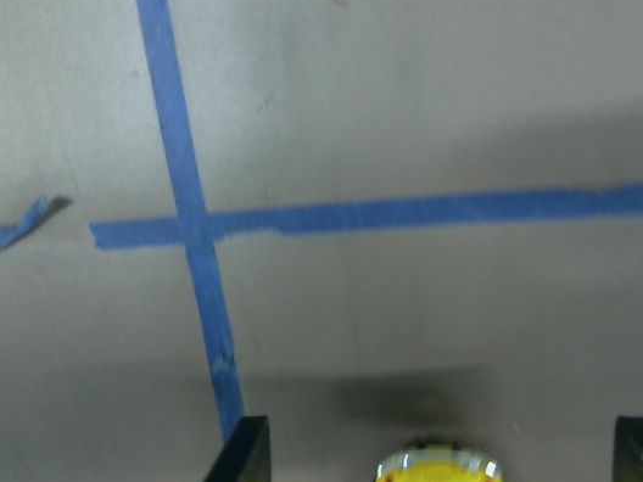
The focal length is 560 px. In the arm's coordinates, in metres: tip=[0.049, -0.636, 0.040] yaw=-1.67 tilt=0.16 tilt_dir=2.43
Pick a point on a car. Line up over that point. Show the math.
Car: pixel (431, 481)
Spot straight below the gripper: (438, 361)
Offset right in the image: about -0.002 m
Offset up in the image: about -0.029 m
Image right, in the arm's axes = (cos(yaw), sin(yaw)) = (cos(-1.67), sin(-1.67)) = (-0.099, -0.995)
Image up, in the arm's axes = (-sin(yaw), cos(yaw)) = (0.995, -0.099)
Move = offset right * image right + offset up * image up = -0.002 * (-0.099, -0.995) + (-0.029) * (0.995, -0.099) = (-0.029, 0.005) m
New position = tip + move = (0.049, -0.636) + (-0.029, 0.005) = (0.020, -0.631) m
Length of the move = sqrt((-0.029)^2 + 0.005^2) = 0.029 m
Lined up already (within 0.02 m)? 0.029 >= 0.02, so no
